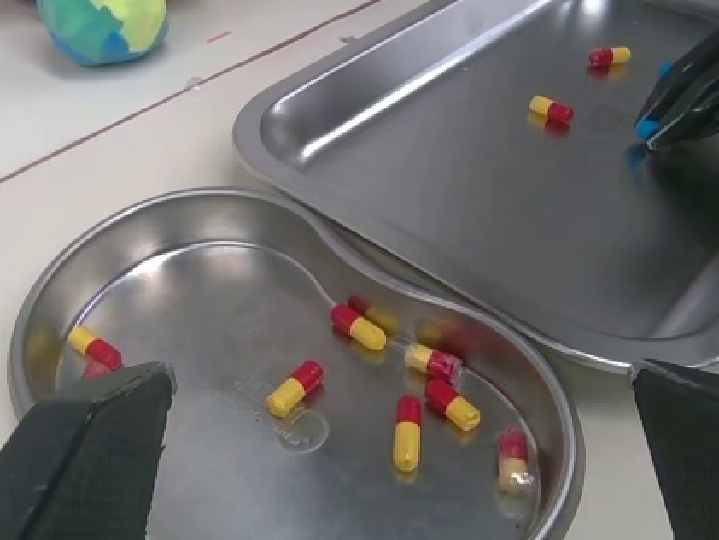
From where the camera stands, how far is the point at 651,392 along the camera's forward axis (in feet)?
0.301

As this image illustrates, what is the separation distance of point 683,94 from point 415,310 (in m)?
0.161

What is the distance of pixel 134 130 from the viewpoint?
318 mm

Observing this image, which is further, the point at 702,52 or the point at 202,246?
the point at 702,52

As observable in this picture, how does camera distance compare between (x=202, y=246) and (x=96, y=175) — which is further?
(x=96, y=175)

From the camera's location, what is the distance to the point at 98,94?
34.3cm

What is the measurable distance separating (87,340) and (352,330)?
3.41 inches

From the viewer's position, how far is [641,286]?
237mm

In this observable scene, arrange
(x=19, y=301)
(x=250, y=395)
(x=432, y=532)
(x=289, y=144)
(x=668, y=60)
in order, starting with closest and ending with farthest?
(x=432, y=532)
(x=250, y=395)
(x=19, y=301)
(x=289, y=144)
(x=668, y=60)

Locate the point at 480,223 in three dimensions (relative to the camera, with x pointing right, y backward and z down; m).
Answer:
(0.047, -0.265, -0.018)

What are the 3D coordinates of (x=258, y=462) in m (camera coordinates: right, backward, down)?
(-0.029, -0.189, 0.055)

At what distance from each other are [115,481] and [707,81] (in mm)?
278

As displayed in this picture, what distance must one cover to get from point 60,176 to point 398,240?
160 millimetres

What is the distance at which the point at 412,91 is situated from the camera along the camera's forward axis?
0.339 m

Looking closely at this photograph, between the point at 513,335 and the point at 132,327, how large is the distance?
5.02 inches

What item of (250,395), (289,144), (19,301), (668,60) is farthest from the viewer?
(668,60)

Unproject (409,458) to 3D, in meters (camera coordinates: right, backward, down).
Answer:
(0.014, -0.183, 0.052)

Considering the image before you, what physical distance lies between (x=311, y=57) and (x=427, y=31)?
6.3cm

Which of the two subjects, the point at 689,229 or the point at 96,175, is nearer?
the point at 689,229

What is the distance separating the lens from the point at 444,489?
17.8 cm

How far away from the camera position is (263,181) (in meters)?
0.254

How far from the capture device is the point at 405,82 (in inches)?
13.35

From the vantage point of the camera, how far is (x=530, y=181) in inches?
11.16
